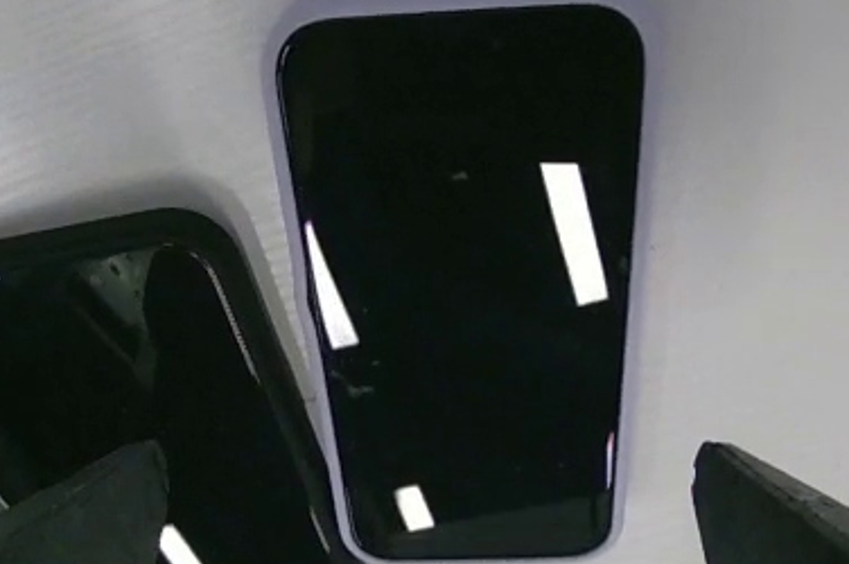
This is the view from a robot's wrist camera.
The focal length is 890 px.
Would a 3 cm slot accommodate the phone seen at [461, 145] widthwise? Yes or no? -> No.
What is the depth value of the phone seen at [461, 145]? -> Somewhere near 17.2 cm.
